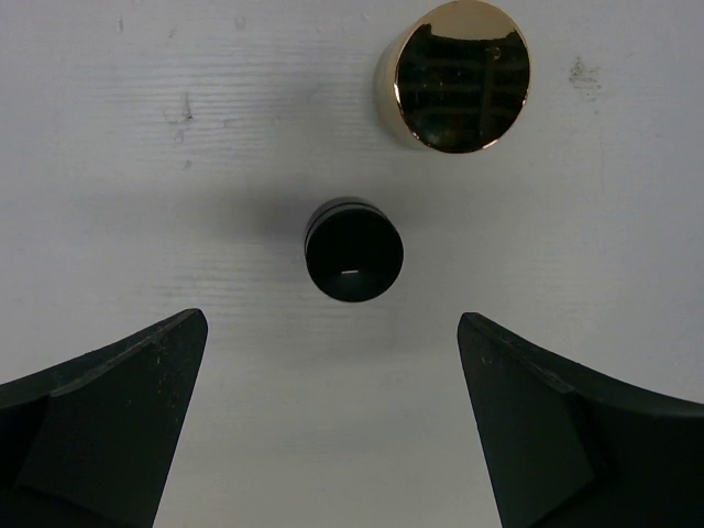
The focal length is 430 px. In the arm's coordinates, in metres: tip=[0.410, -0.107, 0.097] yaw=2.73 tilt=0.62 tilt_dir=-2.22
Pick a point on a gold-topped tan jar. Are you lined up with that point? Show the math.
Gold-topped tan jar: at (453, 79)
Where the gripper would land if it went straight down: (319, 281)
Error right in the picture ≈ 0.049 m
Error up in the picture ≈ 0.082 m
Picture right, in the arm's axes = (cos(yaw), sin(yaw)) = (cos(2.73), sin(2.73)) = (-0.916, 0.400)
Picture up, in the arm's axes = (-sin(yaw), cos(yaw)) = (-0.400, -0.916)
Move = error right × picture right + error up × picture up = 0.049 × (-0.916, 0.400) + 0.082 × (-0.400, -0.916) = (-0.078, -0.056) m
Target = tip + move = (0.410, -0.107) + (-0.078, -0.056) = (0.332, -0.163) m
Distance to move = √((-0.078)² + (-0.056)²) = 0.096 m
Lined up (within 0.02 m)? 0.096 ≥ 0.02, so no
